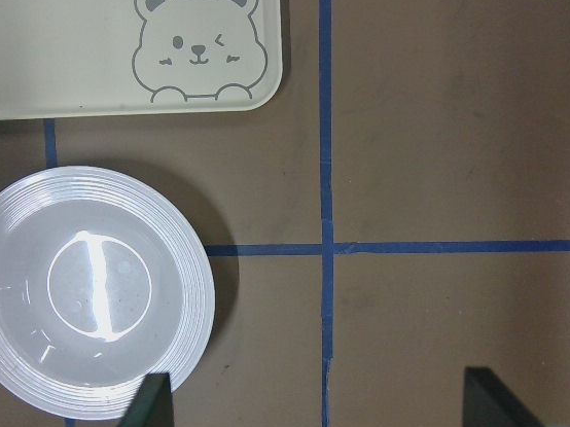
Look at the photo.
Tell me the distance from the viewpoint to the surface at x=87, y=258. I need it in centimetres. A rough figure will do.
43 centimeters.
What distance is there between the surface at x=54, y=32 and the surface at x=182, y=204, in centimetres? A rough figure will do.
18 centimeters.
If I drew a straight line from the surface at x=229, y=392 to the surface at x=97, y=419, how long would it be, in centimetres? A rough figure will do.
12 centimeters.
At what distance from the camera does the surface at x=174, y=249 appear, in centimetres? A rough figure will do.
40 centimeters.
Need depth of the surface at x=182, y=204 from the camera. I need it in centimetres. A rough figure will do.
42 centimeters.
